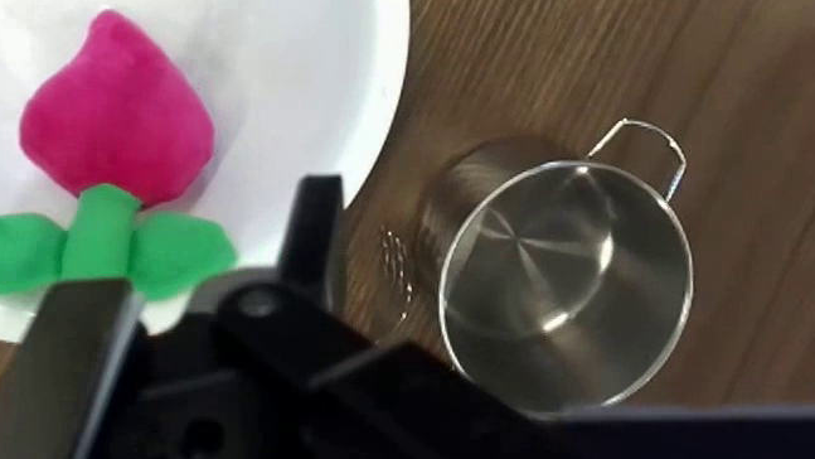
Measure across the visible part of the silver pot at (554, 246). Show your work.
Real size: about 10.7 cm
Edge pixels: (437, 291), (690, 250)
Apparent size = sqrt((690 - 437)^2 + (291 - 250)^2) = 256 px
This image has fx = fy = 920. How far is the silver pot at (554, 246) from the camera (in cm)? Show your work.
Depth = focal length * real size / apparent size = 920 * 10.7 / 256 = 38.5 cm
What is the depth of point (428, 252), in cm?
38.6
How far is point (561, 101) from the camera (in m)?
0.399
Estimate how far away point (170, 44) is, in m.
0.361
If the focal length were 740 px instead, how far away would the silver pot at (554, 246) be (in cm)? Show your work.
Depth = focal length * real size / apparent size = 740 * 10.7 / 256 = 30.9 cm
